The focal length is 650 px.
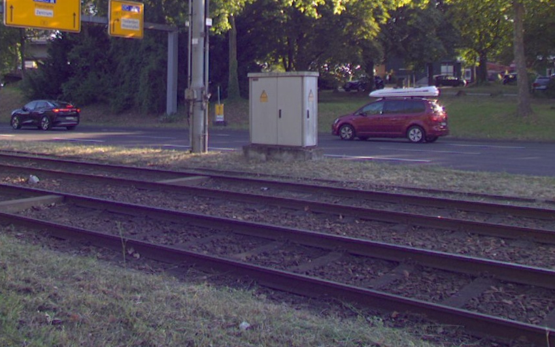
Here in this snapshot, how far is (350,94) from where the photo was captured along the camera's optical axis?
5781cm

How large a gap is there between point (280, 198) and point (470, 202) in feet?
9.11

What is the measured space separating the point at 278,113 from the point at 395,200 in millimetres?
4023

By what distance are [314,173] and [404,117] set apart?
525 inches

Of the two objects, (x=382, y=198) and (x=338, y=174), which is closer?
(x=382, y=198)

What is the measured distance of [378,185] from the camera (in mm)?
11012

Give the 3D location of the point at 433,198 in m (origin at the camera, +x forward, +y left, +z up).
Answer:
(9.69, -2.16, -0.31)

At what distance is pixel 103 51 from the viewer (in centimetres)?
5044

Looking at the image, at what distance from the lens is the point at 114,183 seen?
11.3 meters

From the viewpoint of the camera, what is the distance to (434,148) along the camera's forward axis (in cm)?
2265

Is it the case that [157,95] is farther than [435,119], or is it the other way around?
[157,95]

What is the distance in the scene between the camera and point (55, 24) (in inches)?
1252

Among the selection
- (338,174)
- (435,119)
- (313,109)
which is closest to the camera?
(338,174)

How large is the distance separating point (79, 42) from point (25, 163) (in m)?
38.1

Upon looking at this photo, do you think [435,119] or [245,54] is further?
[245,54]

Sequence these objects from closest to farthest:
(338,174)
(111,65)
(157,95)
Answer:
(338,174)
(157,95)
(111,65)

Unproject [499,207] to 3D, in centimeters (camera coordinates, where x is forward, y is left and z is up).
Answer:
(926, -289, -40)

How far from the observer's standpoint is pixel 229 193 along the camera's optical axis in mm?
9892

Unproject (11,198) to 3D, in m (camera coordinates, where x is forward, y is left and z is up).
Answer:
(9.71, 4.08, -0.39)

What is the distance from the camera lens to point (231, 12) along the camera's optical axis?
35.9 metres

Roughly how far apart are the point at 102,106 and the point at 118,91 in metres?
2.23

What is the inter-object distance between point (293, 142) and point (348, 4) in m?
31.2

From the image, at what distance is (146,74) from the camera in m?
40.7
